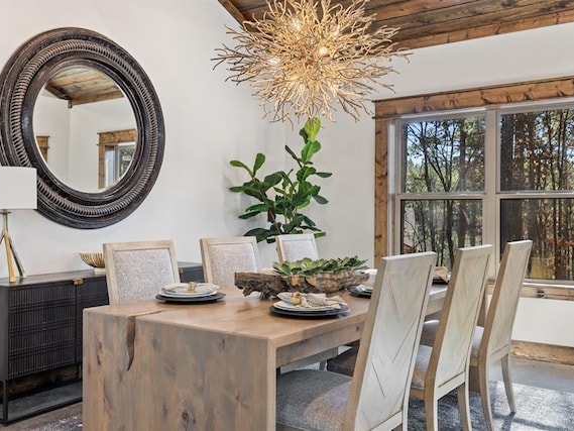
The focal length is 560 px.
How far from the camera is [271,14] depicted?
3044 mm

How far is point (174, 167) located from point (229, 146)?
0.78m

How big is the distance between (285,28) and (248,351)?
1823 millimetres

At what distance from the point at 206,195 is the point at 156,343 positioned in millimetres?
3145

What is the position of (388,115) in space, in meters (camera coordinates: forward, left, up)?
(5.35, -0.98, 0.96)

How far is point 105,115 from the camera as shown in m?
4.26

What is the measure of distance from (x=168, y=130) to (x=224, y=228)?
3.74 feet

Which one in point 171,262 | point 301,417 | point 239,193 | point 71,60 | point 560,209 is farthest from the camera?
point 239,193

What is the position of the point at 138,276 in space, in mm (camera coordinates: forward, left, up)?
(2882, 774, -316)

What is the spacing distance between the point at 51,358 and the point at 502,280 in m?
2.63

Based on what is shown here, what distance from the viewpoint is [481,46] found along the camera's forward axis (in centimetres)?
486

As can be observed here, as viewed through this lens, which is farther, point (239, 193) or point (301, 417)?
point (239, 193)

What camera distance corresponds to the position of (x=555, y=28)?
4535 mm

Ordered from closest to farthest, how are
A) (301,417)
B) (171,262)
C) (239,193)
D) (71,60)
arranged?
(301,417), (171,262), (71,60), (239,193)

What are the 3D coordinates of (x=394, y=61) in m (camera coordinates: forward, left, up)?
(5.37, -1.04, 1.48)

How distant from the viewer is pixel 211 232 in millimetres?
5239

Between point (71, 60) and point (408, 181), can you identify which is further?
point (408, 181)

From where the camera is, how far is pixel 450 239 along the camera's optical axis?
5157 millimetres

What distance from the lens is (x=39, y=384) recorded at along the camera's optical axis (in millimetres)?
3765

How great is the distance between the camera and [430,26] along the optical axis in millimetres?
4999

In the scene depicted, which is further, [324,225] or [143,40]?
[324,225]

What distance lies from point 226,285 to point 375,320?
63.7 inches

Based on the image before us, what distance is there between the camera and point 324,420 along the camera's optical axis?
2023 millimetres
